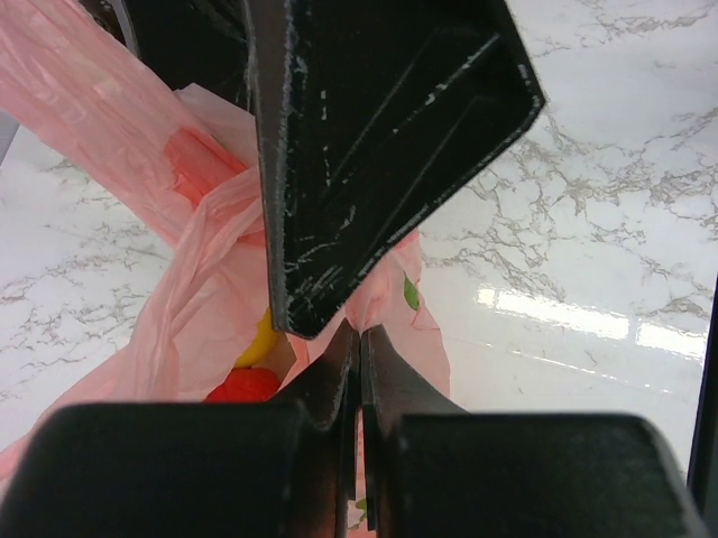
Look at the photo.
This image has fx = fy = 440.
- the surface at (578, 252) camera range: 36.4 cm.
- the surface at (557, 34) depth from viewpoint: 41.1 cm.
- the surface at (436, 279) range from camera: 37.7 cm.
